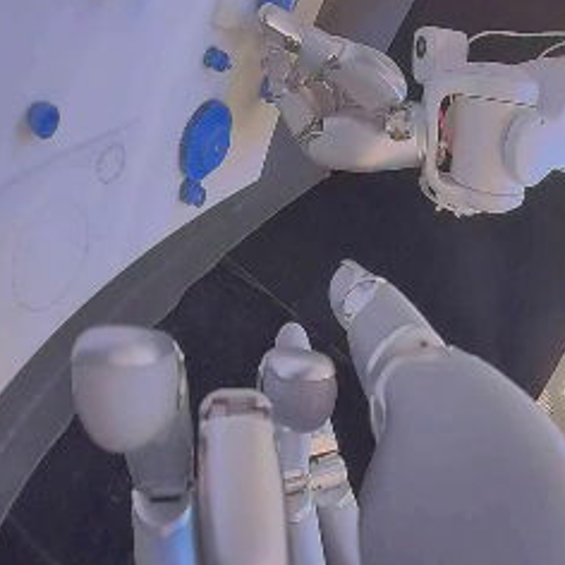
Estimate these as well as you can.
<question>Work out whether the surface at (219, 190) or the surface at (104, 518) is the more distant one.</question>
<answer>The surface at (104, 518).</answer>
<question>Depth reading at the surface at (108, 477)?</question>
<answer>661 mm.</answer>
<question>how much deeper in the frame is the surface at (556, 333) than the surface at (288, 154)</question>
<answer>392 mm.</answer>
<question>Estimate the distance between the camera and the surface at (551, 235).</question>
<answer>876 mm.</answer>
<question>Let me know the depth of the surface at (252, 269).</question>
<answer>968 mm.</answer>
